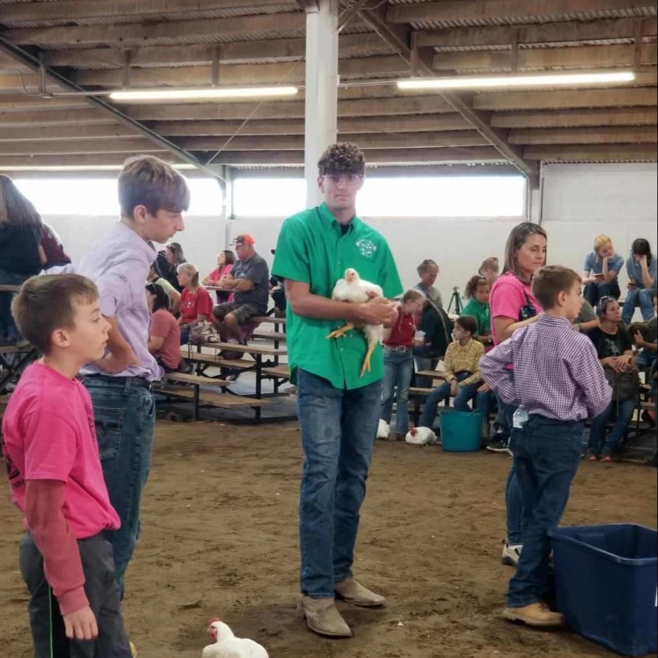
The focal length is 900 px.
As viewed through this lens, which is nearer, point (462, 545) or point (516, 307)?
point (516, 307)

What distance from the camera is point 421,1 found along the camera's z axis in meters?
9.75

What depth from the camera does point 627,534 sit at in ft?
10.0

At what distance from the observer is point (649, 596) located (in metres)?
2.40

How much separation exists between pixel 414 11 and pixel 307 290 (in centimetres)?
773

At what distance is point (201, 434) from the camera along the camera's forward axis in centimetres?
755

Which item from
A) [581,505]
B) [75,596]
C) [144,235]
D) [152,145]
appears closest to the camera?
[75,596]

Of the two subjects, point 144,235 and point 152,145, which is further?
point 152,145

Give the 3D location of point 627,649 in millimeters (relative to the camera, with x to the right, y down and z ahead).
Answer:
(911, 978, 2752)

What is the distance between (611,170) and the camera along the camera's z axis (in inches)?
434

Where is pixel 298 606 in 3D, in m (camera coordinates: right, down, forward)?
(-0.11, 0.98, 3.20)

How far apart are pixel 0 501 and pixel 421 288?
5.27 metres

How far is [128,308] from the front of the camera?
238 cm

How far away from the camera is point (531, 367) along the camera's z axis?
3.06 meters

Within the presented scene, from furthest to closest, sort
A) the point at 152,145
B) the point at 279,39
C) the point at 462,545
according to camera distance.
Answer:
the point at 152,145
the point at 279,39
the point at 462,545

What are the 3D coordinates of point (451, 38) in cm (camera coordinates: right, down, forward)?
(142, -338, 1050)

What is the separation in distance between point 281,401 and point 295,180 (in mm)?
7709

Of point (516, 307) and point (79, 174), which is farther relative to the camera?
point (79, 174)

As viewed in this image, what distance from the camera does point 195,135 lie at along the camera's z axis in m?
15.3

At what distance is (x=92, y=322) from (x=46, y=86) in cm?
1254

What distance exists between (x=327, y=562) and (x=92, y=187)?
1640 centimetres

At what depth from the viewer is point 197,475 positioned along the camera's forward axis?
19.1 feet

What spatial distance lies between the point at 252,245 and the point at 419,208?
630 centimetres
